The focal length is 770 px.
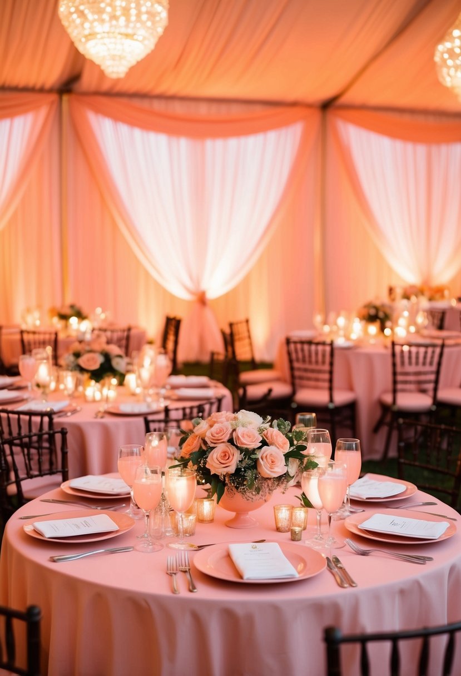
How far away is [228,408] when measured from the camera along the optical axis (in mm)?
4695

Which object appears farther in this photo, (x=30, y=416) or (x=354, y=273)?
(x=354, y=273)

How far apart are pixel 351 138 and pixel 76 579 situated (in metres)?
9.59

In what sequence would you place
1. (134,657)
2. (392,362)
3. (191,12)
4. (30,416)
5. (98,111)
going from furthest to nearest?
(98,111)
(191,12)
(392,362)
(30,416)
(134,657)

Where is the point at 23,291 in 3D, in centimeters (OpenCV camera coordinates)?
(-258, -58, 958)

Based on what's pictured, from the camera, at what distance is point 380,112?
10656mm

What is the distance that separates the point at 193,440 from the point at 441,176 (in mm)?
9849

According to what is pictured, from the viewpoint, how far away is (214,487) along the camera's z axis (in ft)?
7.03

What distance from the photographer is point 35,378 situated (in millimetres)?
4223

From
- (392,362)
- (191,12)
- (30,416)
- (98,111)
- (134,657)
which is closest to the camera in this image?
(134,657)

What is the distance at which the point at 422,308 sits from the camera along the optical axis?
7.19 m

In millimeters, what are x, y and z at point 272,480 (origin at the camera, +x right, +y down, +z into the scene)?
(116, 396, 2131)

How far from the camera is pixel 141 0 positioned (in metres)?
4.73

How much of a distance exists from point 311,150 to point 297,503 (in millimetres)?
8814

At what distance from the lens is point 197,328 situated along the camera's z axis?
10172 millimetres

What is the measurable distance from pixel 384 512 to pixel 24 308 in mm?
7920

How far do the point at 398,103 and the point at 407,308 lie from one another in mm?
4652

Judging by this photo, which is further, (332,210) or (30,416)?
(332,210)

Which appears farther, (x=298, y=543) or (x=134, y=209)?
(x=134, y=209)

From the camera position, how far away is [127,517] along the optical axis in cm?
225

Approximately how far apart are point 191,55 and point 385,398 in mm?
4684

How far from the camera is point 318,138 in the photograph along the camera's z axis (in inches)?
418

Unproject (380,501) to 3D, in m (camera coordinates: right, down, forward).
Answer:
(0.47, 0.52, 2.43)
